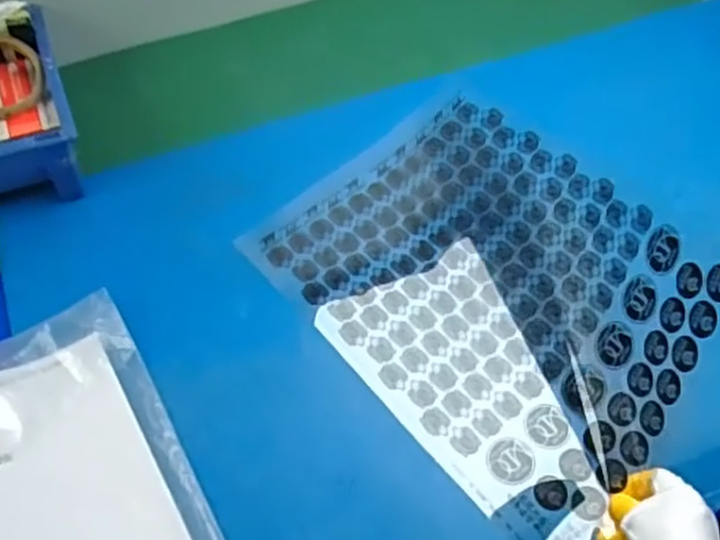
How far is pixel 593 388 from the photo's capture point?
2.074 ft

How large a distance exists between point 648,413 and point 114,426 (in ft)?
1.431

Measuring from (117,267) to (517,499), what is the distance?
42.3 centimetres

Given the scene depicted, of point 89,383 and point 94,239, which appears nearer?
point 89,383

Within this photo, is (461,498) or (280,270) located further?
(280,270)

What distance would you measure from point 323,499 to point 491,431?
0.152 m

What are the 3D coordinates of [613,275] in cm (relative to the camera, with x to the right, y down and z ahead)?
(21.9, 0.5, 64.0)

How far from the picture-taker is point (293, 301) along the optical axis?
0.701m

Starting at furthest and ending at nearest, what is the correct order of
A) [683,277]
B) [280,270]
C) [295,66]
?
[295,66], [280,270], [683,277]

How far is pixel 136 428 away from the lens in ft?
2.080

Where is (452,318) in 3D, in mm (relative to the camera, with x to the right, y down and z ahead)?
(86, 45, 695)

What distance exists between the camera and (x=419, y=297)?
70.8 cm

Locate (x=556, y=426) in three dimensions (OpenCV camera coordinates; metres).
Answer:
(0.167, 0.133, 0.633)

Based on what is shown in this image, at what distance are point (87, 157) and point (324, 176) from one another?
27.1cm

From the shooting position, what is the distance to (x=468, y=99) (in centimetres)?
79.7

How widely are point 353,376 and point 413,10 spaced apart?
1.741 ft

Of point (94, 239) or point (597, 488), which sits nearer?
point (597, 488)

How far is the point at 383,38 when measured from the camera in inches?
38.29

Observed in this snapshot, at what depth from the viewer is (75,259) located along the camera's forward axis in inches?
28.93

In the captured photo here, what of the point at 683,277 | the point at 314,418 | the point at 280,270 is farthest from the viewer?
the point at 280,270

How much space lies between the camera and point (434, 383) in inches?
26.06

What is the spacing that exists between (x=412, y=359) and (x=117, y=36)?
2.162 ft

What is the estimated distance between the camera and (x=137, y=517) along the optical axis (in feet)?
1.936
